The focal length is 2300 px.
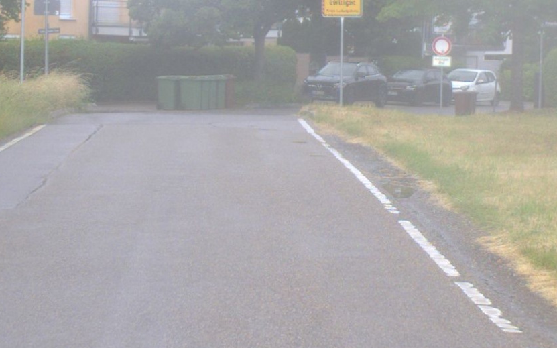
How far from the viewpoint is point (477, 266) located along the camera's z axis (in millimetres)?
16654

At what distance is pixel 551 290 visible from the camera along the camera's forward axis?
49.3 feet

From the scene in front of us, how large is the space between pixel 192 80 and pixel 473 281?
186ft

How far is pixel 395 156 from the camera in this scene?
3067 cm

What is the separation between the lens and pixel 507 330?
1294 cm

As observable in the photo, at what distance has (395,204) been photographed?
21975 mm

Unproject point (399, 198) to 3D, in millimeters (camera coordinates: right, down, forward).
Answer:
(1206, 236, 22892)

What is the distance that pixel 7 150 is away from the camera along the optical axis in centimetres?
3181

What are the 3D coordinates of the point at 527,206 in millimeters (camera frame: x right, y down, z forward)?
(2292, 301, 21162)

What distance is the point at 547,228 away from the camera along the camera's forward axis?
62.5 feet

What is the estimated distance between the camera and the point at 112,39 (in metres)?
77.3

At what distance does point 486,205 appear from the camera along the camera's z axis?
2148 centimetres

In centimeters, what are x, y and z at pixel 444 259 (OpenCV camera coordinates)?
(123, 63, 1699)
